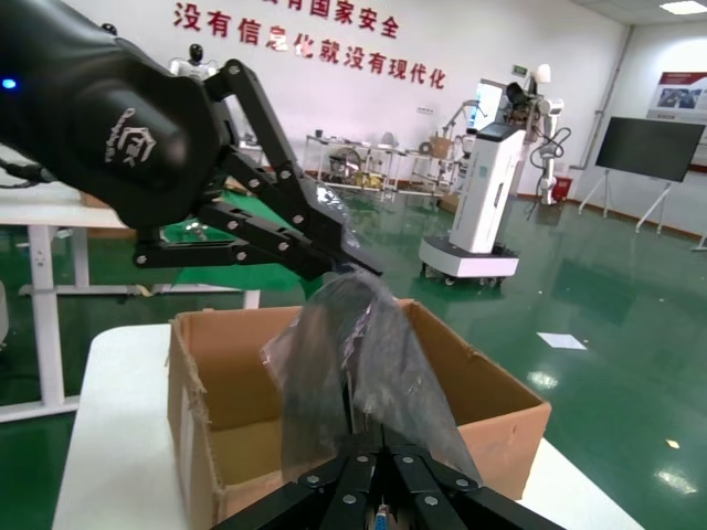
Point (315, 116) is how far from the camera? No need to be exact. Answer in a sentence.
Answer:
The depth is 22 ft.
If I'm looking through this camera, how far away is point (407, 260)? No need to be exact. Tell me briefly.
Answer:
Roughly 12 ft.
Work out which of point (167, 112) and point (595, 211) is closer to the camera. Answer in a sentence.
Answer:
Point (167, 112) is closer to the camera.
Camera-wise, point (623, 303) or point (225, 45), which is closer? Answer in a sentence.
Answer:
It's point (623, 303).
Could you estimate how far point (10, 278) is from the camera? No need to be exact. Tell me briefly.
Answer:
7 ft from the camera.
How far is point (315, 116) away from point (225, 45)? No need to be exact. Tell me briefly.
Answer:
Just about 5 ft.
